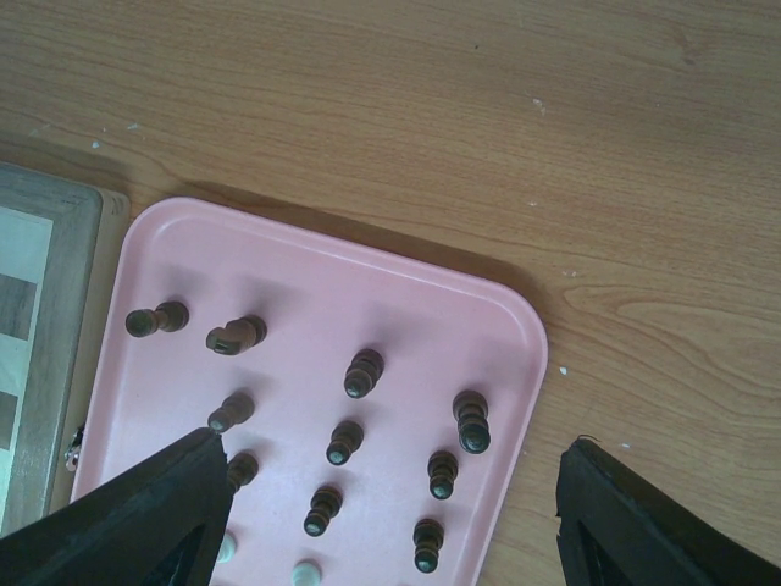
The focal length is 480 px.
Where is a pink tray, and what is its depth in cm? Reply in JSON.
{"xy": [452, 332], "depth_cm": 23.8}
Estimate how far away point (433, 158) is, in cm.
23.5
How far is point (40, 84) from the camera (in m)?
0.26
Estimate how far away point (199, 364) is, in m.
0.26
